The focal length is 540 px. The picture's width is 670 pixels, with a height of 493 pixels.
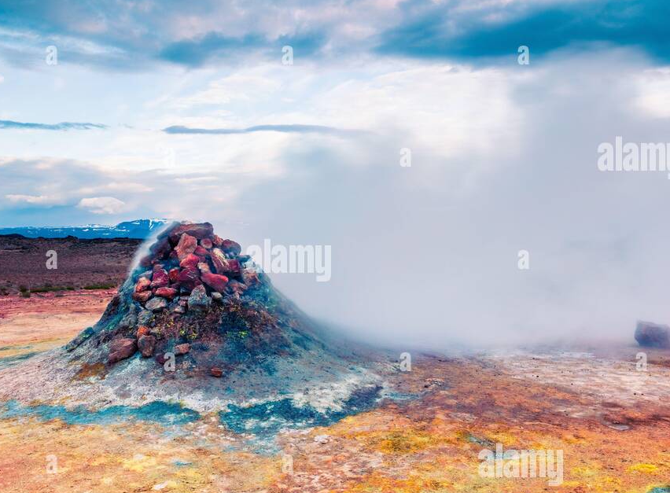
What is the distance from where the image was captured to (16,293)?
3032 centimetres

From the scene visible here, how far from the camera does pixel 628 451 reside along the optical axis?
834cm

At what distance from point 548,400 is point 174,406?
7.41 metres

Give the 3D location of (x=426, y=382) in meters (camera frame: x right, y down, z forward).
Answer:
(2.05, 3.09, 12.10)

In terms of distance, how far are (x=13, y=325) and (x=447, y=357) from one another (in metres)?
16.3

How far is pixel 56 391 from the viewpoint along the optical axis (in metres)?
10.1

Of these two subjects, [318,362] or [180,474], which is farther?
[318,362]

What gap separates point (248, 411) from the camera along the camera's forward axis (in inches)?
375

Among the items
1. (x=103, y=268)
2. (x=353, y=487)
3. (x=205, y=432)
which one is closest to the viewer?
(x=353, y=487)

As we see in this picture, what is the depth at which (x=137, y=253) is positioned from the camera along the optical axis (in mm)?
13760

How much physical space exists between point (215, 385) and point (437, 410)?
4298mm

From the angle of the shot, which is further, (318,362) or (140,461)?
(318,362)

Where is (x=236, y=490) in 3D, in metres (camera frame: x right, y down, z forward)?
(-1.31, 3.24, 6.80)

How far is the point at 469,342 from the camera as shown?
1698 centimetres

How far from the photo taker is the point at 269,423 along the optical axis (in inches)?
361

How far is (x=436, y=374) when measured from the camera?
1281 cm

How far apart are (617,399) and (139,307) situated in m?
10.3

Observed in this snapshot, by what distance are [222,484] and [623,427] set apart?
6958 millimetres

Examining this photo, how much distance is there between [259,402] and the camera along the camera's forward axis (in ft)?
32.3

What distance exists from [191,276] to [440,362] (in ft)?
22.2

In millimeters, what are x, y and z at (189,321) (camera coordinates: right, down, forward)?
(-3231, 1677, 11553)

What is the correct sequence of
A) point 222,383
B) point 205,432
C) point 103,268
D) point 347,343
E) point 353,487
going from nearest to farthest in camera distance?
point 353,487 → point 205,432 → point 222,383 → point 347,343 → point 103,268

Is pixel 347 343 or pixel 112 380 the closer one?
pixel 112 380
